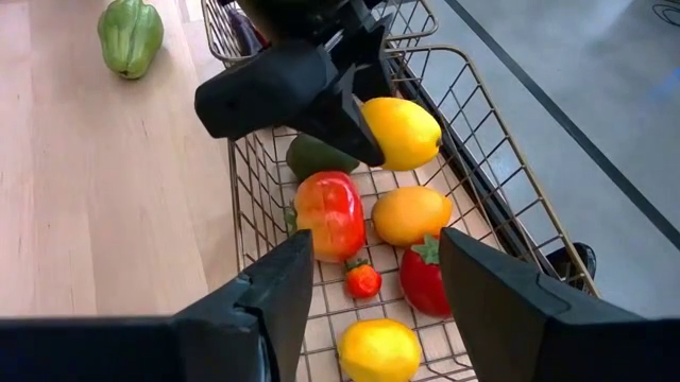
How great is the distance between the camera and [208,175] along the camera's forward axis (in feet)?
1.239

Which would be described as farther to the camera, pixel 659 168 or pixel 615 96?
pixel 615 96

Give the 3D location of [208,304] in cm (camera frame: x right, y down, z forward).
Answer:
(-2.4, 2.1, 6.3)

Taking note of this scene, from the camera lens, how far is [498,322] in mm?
72

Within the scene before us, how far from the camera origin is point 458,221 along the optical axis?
14.75 inches

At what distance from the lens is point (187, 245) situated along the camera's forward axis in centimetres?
33.8

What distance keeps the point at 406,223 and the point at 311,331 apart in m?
0.129

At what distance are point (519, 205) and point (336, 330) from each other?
1.365 metres

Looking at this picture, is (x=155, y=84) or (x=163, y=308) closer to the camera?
(x=163, y=308)

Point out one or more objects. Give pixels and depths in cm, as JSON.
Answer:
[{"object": "red bell pepper", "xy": [329, 216], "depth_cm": 28.7}]

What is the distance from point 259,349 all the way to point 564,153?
1877 millimetres

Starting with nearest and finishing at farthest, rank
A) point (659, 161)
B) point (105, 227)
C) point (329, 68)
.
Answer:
point (329, 68), point (105, 227), point (659, 161)

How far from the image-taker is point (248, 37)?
1.350 ft

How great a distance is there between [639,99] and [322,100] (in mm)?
2316

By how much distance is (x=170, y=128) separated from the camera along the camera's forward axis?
403mm

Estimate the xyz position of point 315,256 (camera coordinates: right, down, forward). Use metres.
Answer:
(-0.021, 0.056, 0.296)

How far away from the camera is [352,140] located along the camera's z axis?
0.746 ft

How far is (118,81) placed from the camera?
0.431 m
